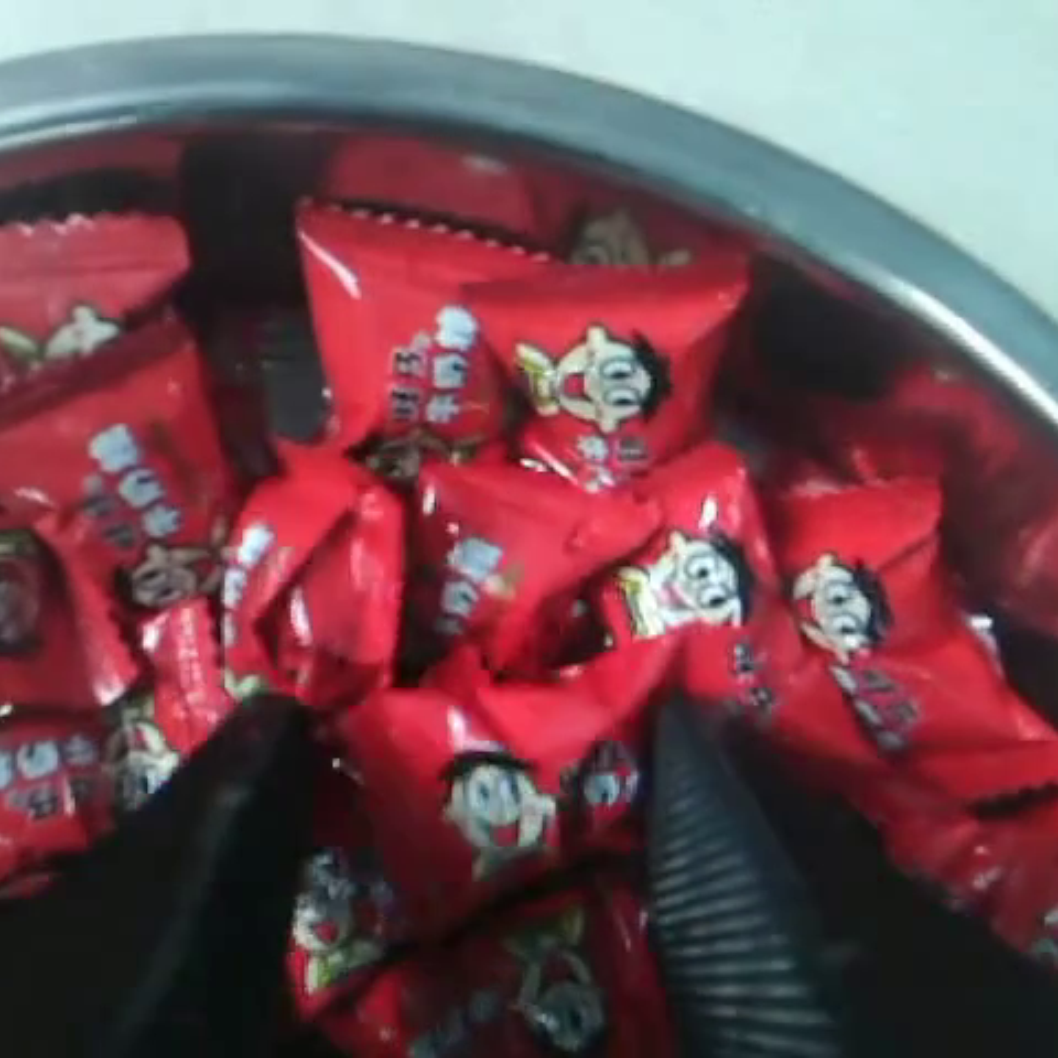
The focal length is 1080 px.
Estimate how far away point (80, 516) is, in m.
0.115
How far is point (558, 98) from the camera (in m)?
0.103
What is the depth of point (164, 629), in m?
0.122
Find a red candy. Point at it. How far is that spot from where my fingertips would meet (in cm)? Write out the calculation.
Where the fingertips would meet: pixel (480, 770), depth ~ 12.0 cm
Red candy: pixel (12, 298), depth ~ 10.8 cm
Forward = object depth - fingertip depth = 10.8 - 12.0 = -1.2 cm
Right of the fingertips ~ -4.6 cm
Down from the fingertips ~ -5.0 cm
Distance = sqrt(forward**2 + right**2 + down**2) = sqrt((-1.2)**2 + (-4.6)**2 + (-5.0)**2) = 6.9 cm
